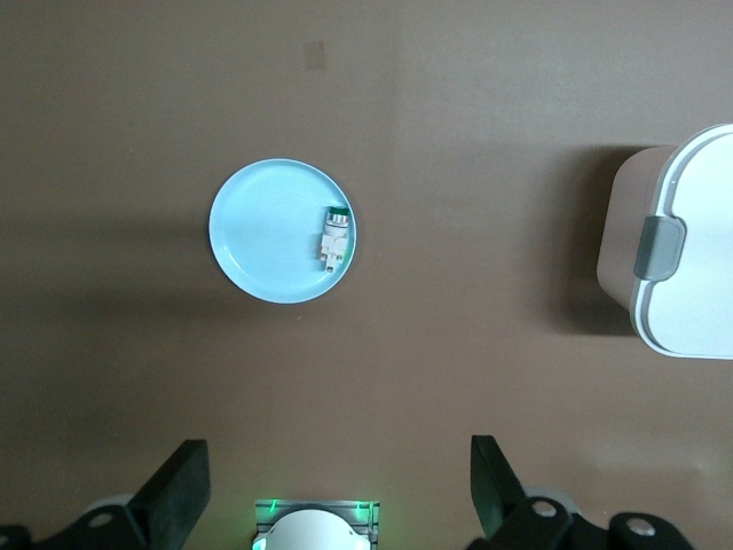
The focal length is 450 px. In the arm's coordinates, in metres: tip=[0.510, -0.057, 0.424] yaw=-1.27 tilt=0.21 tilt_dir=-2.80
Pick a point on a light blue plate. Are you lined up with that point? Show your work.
Light blue plate: at (258, 245)
Spot straight below the gripper: (358, 230)
Gap right in the image ≈ -0.131 m
Gap up in the image ≈ -0.019 m
Image right, in the arm's axes = (cos(yaw), sin(yaw)) = (cos(-1.27), sin(-1.27)) = (0.296, -0.955)
Image up, in the arm's axes = (-sin(yaw), cos(yaw)) = (0.955, 0.296)
Move = gap right · image right + gap up · image up = -0.131 · (0.296, -0.955) + (-0.019) · (0.955, 0.296) = (-0.057, 0.119) m
Goal = tip + move = (0.510, -0.057) + (-0.057, 0.119) = (0.453, 0.062) m
Length of the move = √((-0.057)² + 0.119²) = 0.132 m
Lined up (within 0.02 m)? 0.132 ≥ 0.02, so no
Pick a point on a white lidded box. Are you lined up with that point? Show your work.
White lidded box: at (693, 253)
Spot straight below the gripper: (358, 230)
Gap right in the image ≈ 0.333 m
Gap up in the image ≈ -0.005 m
Image right, in the arm's axes = (cos(yaw), sin(yaw)) = (cos(-1.27), sin(-1.27)) = (0.296, -0.955)
Image up, in the arm's axes = (-sin(yaw), cos(yaw)) = (0.955, 0.296)
Move = gap right · image right + gap up · image up = 0.333 · (0.296, -0.955) + (-0.005) · (0.955, 0.296) = (0.094, -0.319) m
Goal = tip + move = (0.510, -0.057) + (0.094, -0.319) = (0.604, -0.376) m
Length of the move = √(0.094² + (-0.319)²) = 0.333 m
Lined up (within 0.02 m)? 0.333 ≥ 0.02, so no
